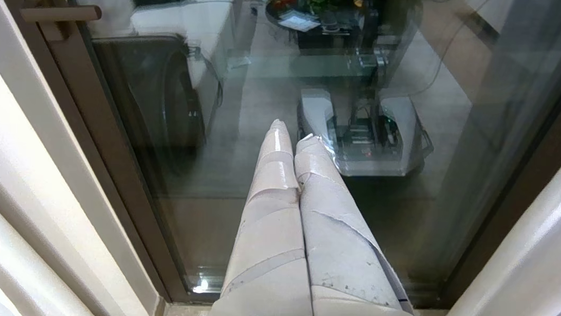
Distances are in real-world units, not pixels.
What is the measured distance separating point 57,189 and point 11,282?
27.1cm

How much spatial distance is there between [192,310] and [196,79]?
2.651 feet

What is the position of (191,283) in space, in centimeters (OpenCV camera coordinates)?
(-29.4, 41.5, 109.6)

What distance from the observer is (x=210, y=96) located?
2.180ft

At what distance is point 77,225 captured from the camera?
740 mm

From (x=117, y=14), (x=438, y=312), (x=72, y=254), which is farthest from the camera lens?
(x=438, y=312)

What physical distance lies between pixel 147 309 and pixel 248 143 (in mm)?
667

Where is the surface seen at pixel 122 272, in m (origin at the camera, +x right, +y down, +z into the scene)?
(-0.421, 0.305, 0.877)

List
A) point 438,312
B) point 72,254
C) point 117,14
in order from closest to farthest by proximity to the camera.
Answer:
point 117,14 < point 72,254 < point 438,312

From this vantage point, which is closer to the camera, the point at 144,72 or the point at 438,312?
the point at 144,72

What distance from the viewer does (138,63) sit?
617mm

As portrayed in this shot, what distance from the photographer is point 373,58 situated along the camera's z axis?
61.4cm

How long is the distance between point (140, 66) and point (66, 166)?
0.262 meters

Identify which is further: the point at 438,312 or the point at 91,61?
the point at 438,312

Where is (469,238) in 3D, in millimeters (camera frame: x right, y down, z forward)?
(500, 214, 915)

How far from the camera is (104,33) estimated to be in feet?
1.902

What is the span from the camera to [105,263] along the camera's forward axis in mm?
840

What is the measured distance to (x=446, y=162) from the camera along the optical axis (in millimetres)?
750

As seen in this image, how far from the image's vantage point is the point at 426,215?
86.5 cm

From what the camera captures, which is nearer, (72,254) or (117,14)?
(117,14)

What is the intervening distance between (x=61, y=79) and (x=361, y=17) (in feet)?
1.736

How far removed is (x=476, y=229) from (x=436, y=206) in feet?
0.486

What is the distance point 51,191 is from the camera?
0.669 m
